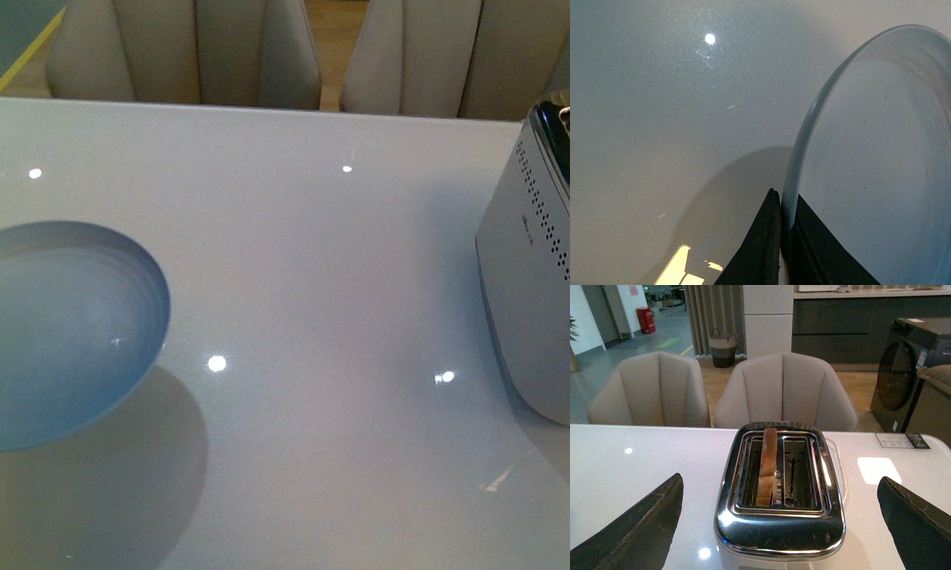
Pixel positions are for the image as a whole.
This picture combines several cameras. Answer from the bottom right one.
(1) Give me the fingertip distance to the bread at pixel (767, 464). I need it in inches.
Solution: It's 7.3 inches.
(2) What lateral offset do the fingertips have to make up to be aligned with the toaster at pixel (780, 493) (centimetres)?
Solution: 1.6 centimetres to the right.
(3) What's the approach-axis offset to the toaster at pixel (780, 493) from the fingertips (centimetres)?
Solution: 13.9 centimetres more.
